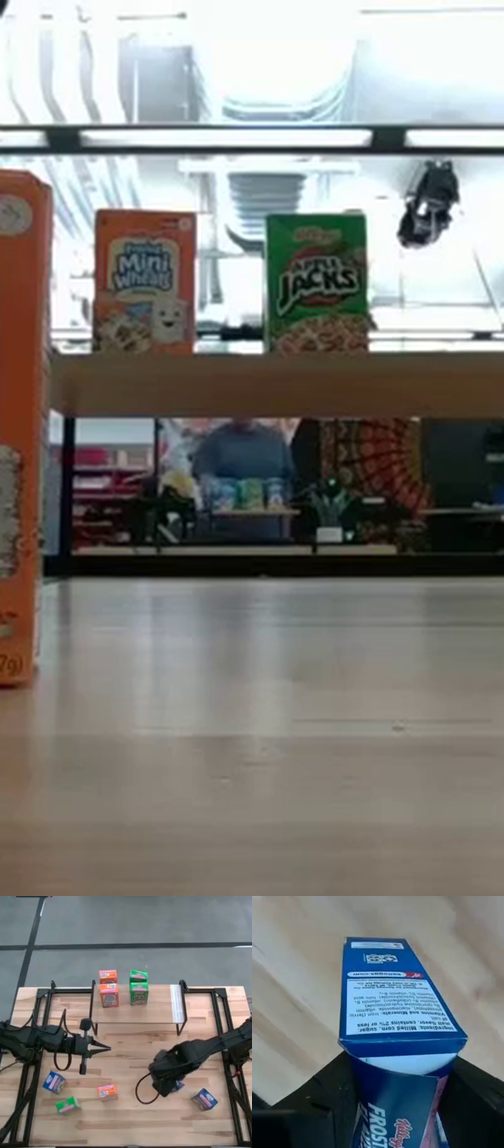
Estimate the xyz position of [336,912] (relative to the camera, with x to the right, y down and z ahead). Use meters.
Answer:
(-0.040, -0.105, 0.246)

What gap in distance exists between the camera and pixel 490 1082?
73mm

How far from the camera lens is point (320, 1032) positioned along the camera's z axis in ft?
0.969

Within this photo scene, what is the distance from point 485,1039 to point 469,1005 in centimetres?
4.5

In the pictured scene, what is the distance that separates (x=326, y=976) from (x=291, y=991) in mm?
43

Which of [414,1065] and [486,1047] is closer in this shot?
[414,1065]

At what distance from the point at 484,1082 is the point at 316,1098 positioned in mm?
46

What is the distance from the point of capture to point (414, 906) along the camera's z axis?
0.782ft

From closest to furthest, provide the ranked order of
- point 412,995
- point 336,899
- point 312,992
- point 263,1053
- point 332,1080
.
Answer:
point 332,1080
point 412,995
point 336,899
point 312,992
point 263,1053

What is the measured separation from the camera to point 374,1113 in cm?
8.7

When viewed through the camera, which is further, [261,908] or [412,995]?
[261,908]

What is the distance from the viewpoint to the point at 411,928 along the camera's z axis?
0.806ft

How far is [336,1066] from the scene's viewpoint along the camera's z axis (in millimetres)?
84

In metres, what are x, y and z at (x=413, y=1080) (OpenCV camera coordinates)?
(0.011, 0.018, 0.081)

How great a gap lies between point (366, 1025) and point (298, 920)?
0.207 metres

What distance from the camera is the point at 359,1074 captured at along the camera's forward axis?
0.274 feet

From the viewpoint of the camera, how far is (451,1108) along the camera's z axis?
0.083m

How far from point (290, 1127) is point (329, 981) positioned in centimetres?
24.3

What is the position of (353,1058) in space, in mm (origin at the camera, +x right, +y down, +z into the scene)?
(-8, 11, 83)

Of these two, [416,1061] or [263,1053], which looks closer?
[416,1061]

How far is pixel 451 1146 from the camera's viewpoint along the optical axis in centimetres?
8.6

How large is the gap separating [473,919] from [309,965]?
0.546 ft

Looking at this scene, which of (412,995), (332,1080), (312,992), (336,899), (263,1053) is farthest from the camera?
(263,1053)
